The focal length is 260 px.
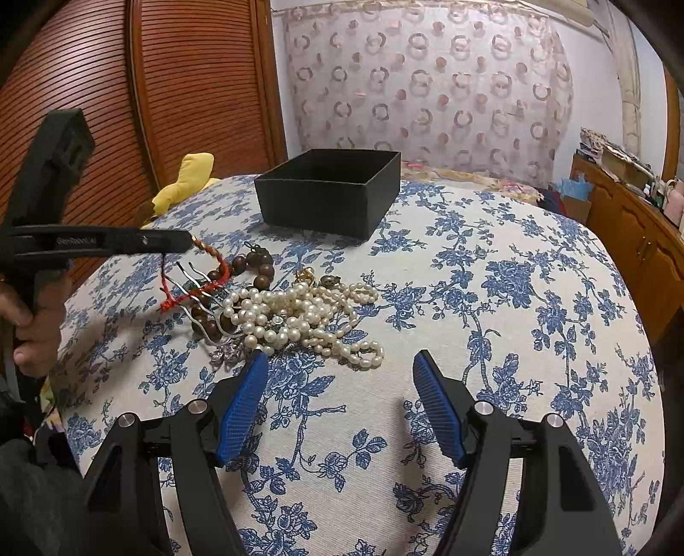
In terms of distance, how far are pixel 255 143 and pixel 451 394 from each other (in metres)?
1.425

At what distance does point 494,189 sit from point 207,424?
4.439ft

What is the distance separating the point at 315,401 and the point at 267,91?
1509 millimetres

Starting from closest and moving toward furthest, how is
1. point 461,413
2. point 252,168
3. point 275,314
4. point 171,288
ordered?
point 461,413 → point 275,314 → point 171,288 → point 252,168

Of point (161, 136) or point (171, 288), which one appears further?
point (161, 136)

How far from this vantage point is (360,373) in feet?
0.481

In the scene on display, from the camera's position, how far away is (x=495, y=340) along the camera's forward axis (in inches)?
5.95

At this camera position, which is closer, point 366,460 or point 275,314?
point 366,460

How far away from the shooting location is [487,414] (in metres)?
0.068

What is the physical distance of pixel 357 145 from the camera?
6.560ft

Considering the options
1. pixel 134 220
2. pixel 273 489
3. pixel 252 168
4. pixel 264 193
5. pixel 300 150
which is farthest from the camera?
pixel 300 150

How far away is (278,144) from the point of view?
142.8 centimetres

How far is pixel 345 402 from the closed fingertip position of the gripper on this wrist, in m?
0.026

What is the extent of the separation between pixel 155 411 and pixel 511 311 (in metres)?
0.261

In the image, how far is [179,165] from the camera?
796mm

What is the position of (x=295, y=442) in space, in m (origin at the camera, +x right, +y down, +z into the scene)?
(-0.023, 0.079, 0.118)

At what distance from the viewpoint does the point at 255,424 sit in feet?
0.414

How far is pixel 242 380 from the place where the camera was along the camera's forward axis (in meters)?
0.091

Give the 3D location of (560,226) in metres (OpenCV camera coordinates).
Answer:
(0.294, -0.083, 0.254)

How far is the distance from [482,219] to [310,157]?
0.239 m

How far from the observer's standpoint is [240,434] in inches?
2.94

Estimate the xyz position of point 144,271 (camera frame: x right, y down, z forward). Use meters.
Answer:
(-0.236, -0.020, 0.253)

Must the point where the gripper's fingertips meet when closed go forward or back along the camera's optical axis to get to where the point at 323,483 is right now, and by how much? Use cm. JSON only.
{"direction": "back", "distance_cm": 2.8}

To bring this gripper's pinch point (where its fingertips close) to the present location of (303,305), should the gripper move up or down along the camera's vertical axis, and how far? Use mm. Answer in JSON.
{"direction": "up", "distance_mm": 25}

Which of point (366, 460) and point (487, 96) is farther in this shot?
point (487, 96)

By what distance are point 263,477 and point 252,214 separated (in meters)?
0.300

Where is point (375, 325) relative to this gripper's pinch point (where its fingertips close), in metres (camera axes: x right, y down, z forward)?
(0.022, -0.012, 0.043)
